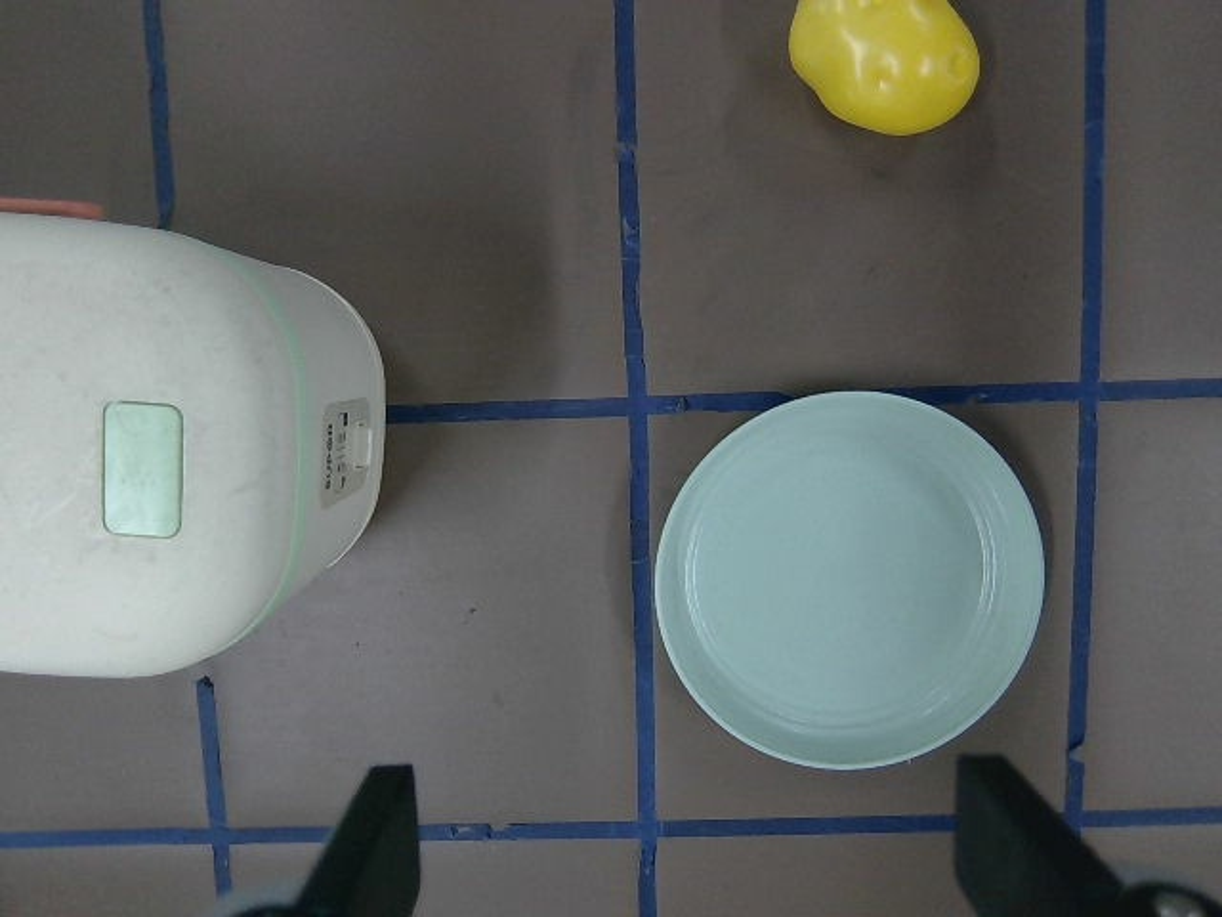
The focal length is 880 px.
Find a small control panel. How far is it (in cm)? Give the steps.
Pixel: (344, 451)
Edges: (346, 402), (346, 497)
Apparent span = 497 - 402 = 95 px
Actual span ≈ 4.3 cm
Distance = focal length · actual span / apparent span = 880 · 4.3 / 95 = 39.8 cm
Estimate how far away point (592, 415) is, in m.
0.477
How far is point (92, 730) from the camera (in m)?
0.503
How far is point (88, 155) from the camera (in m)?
0.465
